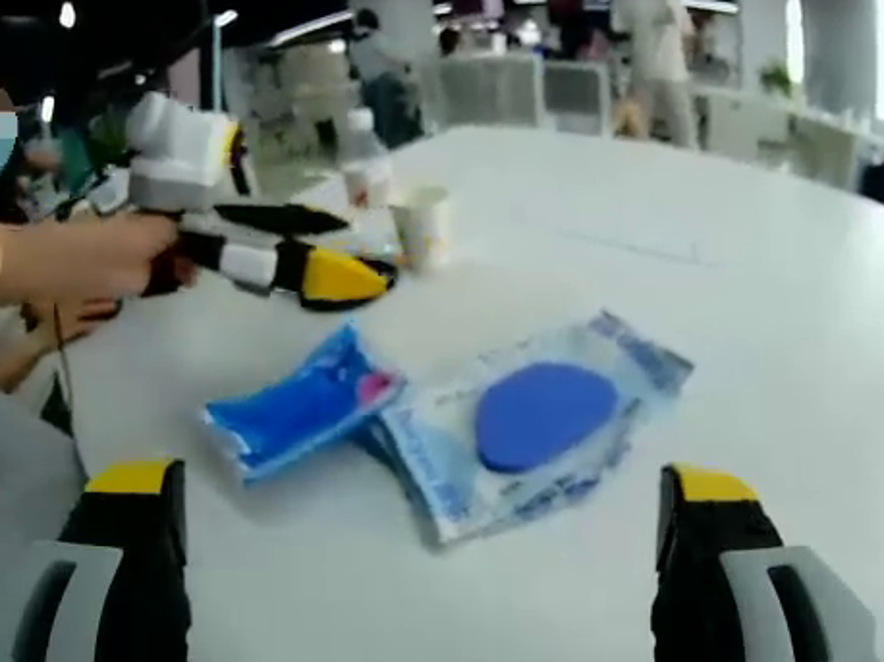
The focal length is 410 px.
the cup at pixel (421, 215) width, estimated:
5.6cm
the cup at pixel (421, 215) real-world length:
9.6cm
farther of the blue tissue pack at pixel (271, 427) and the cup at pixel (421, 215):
The cup
